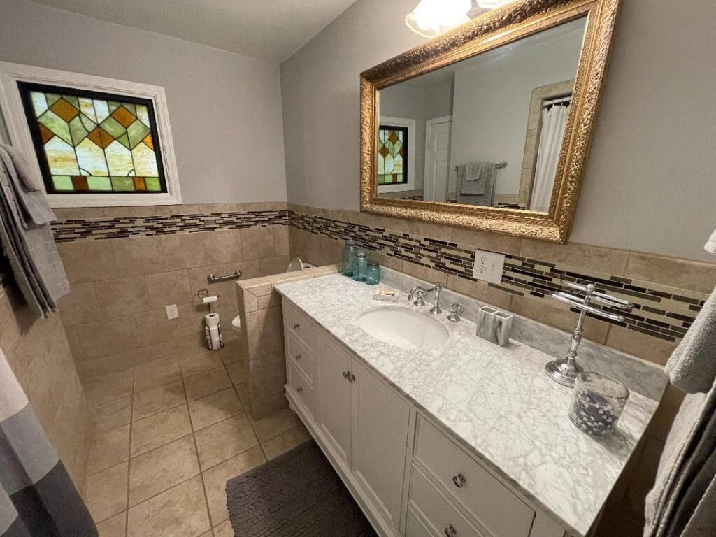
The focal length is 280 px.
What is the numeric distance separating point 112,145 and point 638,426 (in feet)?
9.00

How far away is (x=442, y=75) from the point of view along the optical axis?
3.70ft

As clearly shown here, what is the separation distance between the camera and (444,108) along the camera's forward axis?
1.16m

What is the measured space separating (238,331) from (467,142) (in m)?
2.17

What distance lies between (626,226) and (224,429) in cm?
200

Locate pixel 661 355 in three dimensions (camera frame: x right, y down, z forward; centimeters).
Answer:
(79, 23, 74)

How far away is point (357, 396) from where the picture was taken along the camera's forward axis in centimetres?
102

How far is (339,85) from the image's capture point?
1.62 m

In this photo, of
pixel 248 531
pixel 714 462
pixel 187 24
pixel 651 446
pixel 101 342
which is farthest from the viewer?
pixel 101 342

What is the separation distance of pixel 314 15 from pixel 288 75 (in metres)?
0.60

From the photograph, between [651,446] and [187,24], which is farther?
[187,24]

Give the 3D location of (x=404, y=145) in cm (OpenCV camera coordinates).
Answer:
(22, -59, 136)

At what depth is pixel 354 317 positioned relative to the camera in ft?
3.90

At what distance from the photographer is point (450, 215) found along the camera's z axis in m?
1.17

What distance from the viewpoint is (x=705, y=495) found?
399mm

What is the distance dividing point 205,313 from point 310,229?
112cm

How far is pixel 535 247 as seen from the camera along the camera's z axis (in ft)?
3.10

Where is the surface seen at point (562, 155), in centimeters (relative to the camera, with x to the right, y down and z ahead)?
(61, -33, 84)

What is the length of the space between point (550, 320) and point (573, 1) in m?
0.91

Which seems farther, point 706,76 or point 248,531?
point 248,531

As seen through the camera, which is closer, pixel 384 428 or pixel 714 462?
pixel 714 462

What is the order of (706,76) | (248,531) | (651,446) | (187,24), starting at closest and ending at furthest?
(706,76) → (651,446) → (248,531) → (187,24)

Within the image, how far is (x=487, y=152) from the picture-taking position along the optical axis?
104cm
